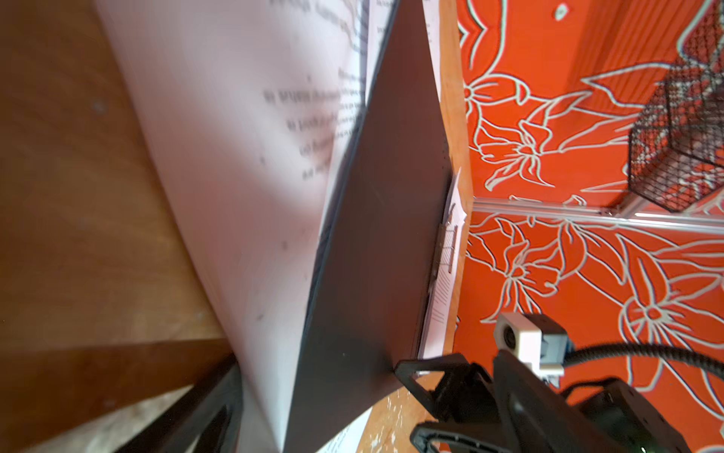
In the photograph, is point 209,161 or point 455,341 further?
point 455,341

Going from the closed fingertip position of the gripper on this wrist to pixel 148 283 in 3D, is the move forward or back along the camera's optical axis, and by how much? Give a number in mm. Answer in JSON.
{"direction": "back", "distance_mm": 26}

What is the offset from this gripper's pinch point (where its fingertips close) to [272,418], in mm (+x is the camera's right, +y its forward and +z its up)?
(-41, 17, -31)

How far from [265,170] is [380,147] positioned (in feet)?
0.33

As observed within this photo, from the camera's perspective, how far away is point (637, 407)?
213 millimetres

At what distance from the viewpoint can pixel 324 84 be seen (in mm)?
121

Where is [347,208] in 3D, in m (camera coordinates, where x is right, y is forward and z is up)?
(-0.012, 0.149, 0.005)

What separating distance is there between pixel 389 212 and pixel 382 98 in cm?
8.0

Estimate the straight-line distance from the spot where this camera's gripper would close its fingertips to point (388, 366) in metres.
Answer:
0.17

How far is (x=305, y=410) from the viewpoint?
0.435 feet

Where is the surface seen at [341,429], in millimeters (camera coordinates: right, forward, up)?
(-18, 168, -131)

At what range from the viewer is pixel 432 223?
34.1 centimetres

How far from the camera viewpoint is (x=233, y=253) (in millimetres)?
89

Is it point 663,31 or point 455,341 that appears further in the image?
point 455,341

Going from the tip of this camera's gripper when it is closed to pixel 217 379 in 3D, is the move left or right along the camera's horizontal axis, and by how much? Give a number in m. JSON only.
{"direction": "left", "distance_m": 0.045}

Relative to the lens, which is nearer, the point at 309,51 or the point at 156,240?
the point at 156,240

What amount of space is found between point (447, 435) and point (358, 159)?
0.20 m

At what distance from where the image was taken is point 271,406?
110 millimetres

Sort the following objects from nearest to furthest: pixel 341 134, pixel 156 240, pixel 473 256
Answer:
pixel 156 240, pixel 341 134, pixel 473 256

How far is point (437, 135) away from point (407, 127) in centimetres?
11.5

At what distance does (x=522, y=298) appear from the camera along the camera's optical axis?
75.8 centimetres

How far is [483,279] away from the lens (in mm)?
819

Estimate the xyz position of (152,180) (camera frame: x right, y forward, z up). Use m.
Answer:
(-0.057, 0.066, 0.009)

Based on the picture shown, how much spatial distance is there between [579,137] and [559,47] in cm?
22.7

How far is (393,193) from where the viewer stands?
208 mm

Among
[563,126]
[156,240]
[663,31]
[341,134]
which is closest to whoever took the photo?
[156,240]

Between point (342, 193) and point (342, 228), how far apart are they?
0.063 ft
